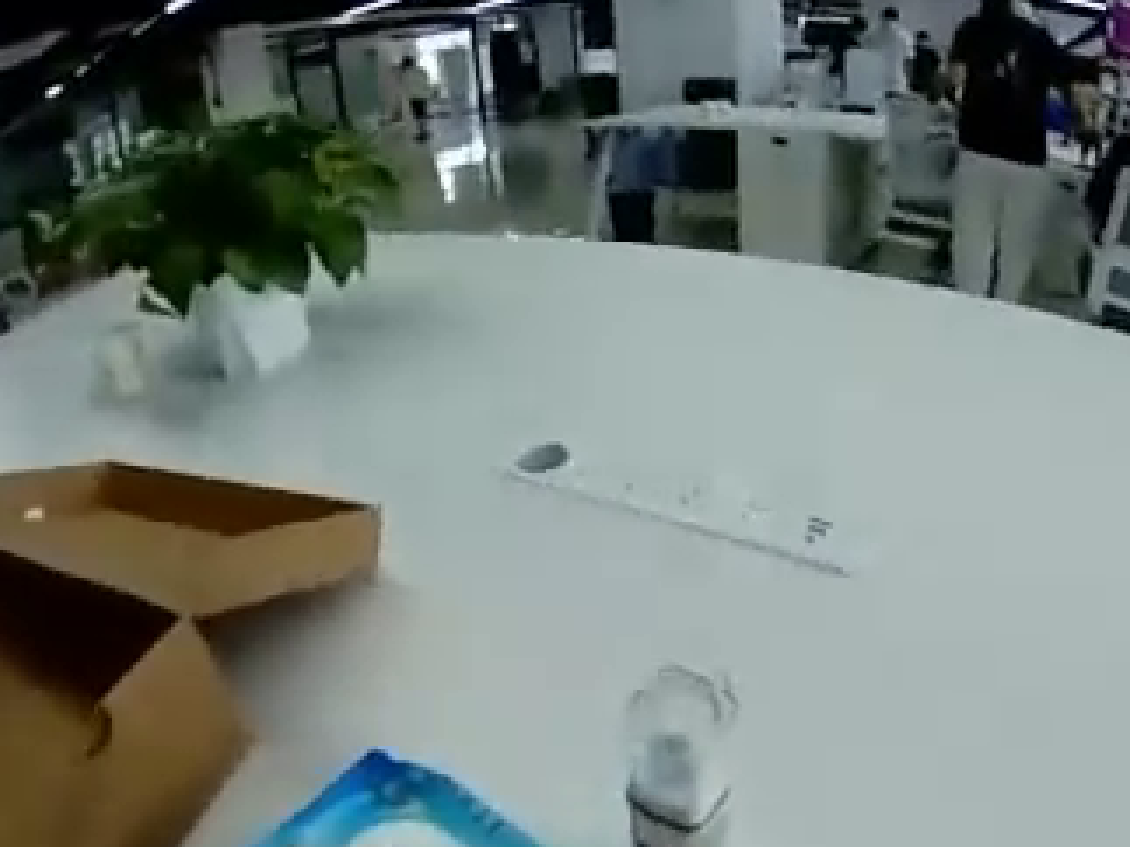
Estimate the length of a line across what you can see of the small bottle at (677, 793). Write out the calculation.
Actual size ≈ 3.1 cm
Opposite edges: (627, 789), (725, 798)
Apparent size = √((725 - 627)² + (798 - 789)²) = 98 px
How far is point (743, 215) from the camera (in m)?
3.006
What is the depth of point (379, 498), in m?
0.542
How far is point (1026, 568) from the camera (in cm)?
41.2
